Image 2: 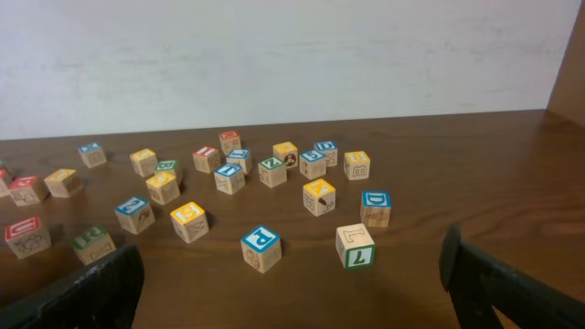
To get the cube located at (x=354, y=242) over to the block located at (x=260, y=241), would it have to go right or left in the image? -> Left
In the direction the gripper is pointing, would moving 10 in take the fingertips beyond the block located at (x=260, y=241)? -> Yes
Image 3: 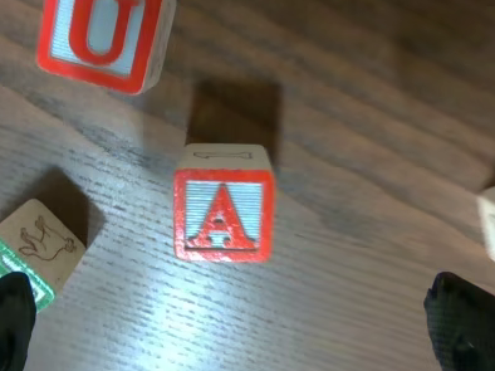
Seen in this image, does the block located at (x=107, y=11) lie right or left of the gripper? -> Left
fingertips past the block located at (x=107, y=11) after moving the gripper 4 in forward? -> Yes
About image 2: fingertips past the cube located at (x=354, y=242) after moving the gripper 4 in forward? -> No
